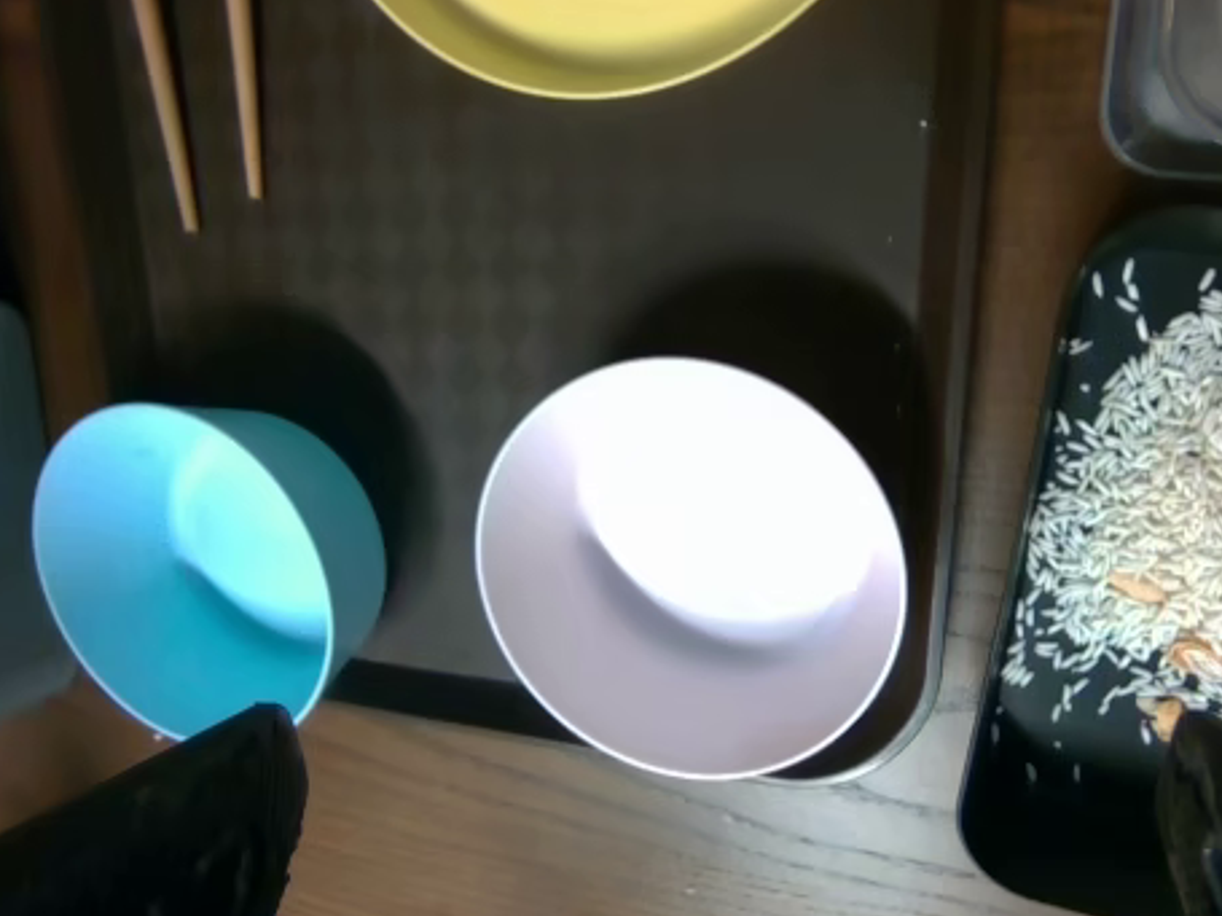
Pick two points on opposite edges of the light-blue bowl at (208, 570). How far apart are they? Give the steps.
Real size ~ 11.8 cm
Edge pixels: (38, 572), (385, 572)
Apparent size = 385 - 38 = 347 px
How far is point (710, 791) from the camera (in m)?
0.307
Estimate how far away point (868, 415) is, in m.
0.257
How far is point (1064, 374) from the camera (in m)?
0.242
